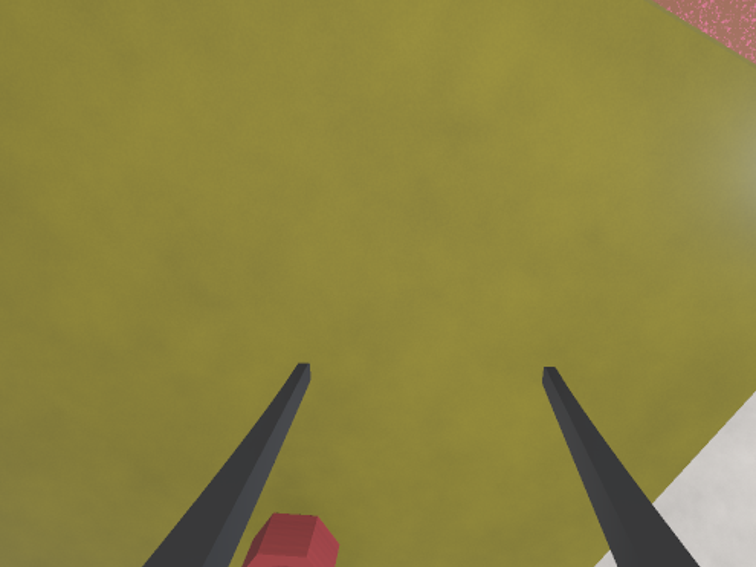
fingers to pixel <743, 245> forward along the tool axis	1 cm
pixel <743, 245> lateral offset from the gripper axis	right 12 cm
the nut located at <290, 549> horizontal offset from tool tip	left 6 cm
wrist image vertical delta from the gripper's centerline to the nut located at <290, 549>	down 9 cm
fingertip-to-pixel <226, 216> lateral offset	left 7 cm
